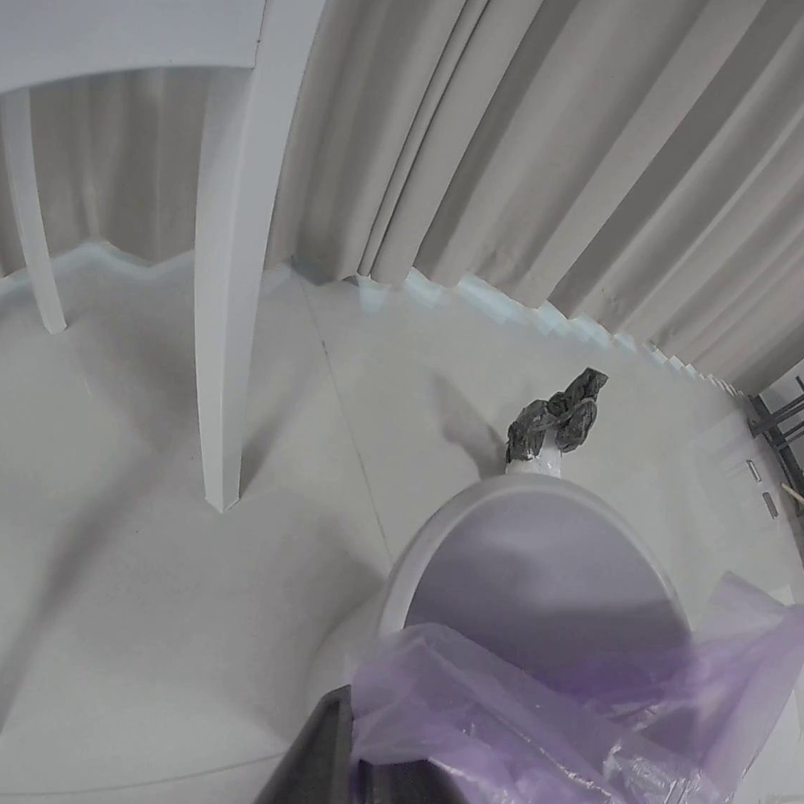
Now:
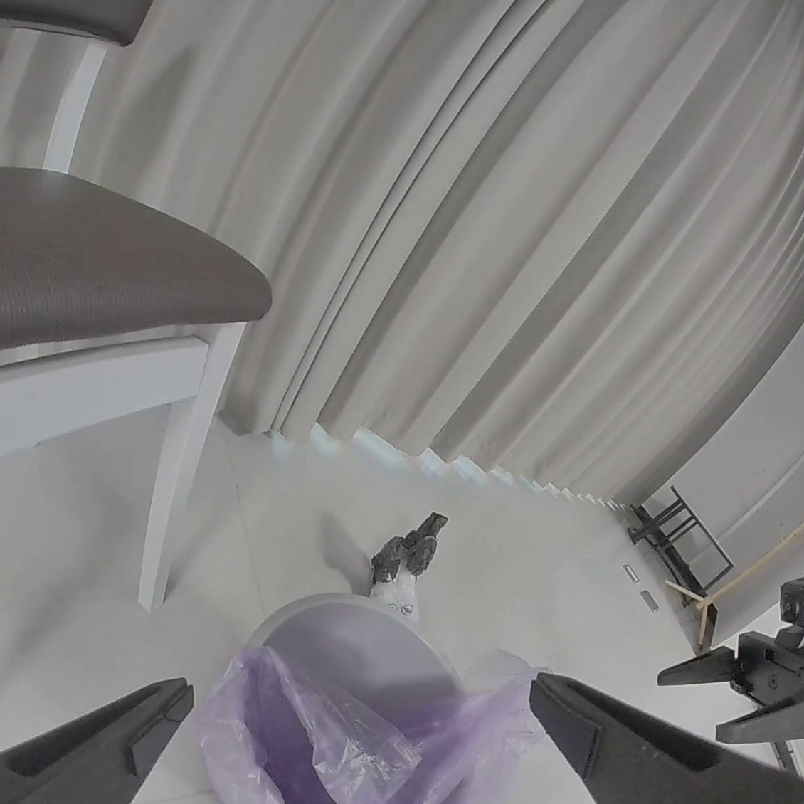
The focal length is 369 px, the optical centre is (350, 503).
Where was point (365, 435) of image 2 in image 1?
[471, 283]
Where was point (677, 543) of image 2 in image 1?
[794, 444]
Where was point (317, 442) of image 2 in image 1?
[415, 290]
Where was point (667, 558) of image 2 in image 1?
[781, 459]
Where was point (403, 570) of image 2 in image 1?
[549, 444]
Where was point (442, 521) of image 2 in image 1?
[600, 379]
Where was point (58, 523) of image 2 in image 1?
[99, 413]
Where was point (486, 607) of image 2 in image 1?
[625, 496]
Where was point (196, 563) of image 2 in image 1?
[280, 442]
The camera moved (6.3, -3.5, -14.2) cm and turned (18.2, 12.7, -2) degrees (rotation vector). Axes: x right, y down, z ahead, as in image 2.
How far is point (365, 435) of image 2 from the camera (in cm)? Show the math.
In image 1: (471, 283)
Lens distortion: too large to triangulate
Depth ≈ 107.9 cm
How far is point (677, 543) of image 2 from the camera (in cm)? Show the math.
In image 1: (794, 444)
Lens distortion: too large to triangulate
Depth ≈ 239.8 cm
